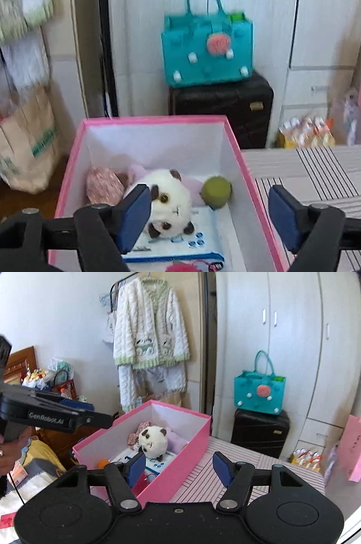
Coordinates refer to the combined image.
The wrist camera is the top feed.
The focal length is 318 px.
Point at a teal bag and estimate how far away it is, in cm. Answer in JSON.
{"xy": [207, 51], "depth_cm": 99.8}
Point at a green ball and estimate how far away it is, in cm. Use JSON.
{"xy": [217, 192], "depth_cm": 40.7}
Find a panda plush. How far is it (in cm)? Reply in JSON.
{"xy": [168, 199], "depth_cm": 32.1}
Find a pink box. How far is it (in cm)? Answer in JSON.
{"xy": [238, 192], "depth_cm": 38.6}
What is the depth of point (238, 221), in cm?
38.8
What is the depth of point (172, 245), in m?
0.343
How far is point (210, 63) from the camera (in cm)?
102.7
